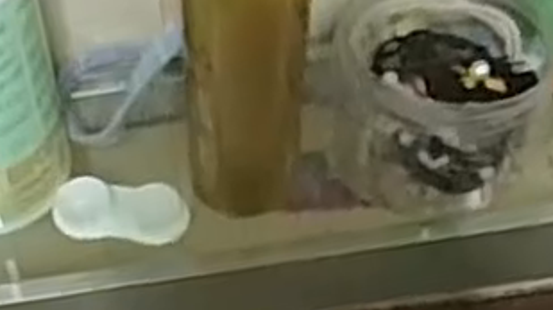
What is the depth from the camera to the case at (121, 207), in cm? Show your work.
Edge pixels: (51, 206), (190, 217)
True size across the line of sight ~ 5.7 cm
Size in the image = sqrt((190 - 51)**2 + (217 - 206)**2) = 139 px
Focal length ~ 1140 px
Depth = focal length * true size / size in the image = 1140 * 5.7 / 139 = 46.7 cm
